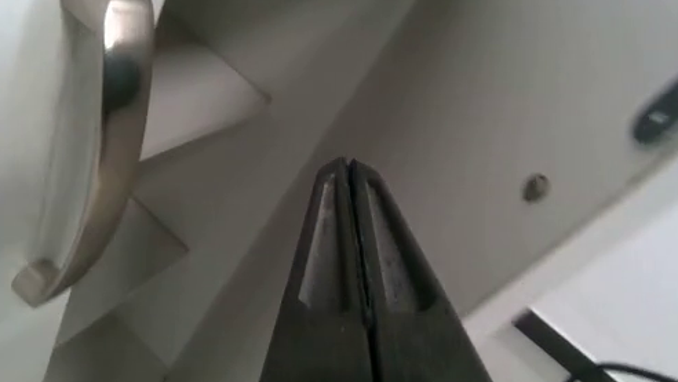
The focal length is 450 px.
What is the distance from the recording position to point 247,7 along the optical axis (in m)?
0.266

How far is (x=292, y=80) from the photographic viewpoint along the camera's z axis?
277 millimetres

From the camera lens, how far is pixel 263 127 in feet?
0.962

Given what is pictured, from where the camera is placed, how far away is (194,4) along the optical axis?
0.273m

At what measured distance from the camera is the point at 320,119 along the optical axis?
28.3 cm

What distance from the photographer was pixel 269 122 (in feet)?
0.953

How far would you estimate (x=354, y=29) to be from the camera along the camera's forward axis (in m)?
0.259

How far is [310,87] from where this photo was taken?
10.87 inches
